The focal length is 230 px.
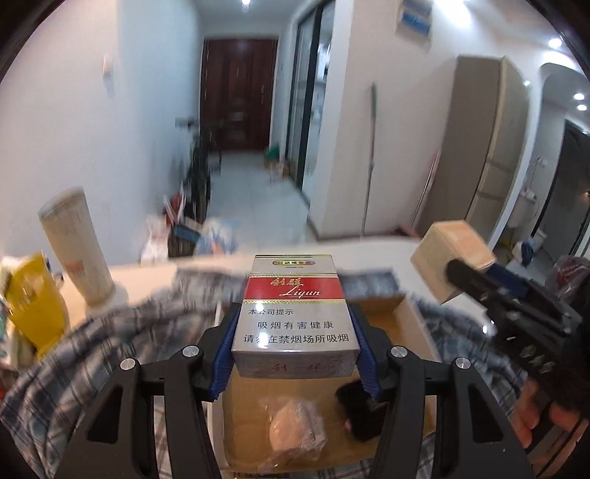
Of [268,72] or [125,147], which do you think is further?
[268,72]

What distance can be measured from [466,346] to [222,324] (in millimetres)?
327

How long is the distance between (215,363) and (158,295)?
0.944 feet

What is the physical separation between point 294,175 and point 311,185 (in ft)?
1.04

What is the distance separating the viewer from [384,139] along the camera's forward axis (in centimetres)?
130.4

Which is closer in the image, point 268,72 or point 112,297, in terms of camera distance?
point 112,297

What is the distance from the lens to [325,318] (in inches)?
4.09

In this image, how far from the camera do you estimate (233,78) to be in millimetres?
2802

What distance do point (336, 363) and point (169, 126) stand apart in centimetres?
235.9

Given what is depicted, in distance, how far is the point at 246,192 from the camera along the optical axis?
236.2cm

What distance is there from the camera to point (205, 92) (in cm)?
282.2

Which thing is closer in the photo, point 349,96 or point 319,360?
point 319,360

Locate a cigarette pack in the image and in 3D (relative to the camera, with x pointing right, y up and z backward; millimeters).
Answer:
[295, 313], at (0, -31, -106)

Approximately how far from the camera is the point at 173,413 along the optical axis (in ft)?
0.14

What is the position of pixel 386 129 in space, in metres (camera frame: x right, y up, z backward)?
(0.608, 0.788, -1.264)

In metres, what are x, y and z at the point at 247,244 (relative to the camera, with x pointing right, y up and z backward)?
(-0.350, 0.035, -1.650)

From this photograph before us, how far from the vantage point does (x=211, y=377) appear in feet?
0.21

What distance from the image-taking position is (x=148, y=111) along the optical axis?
3.784ft
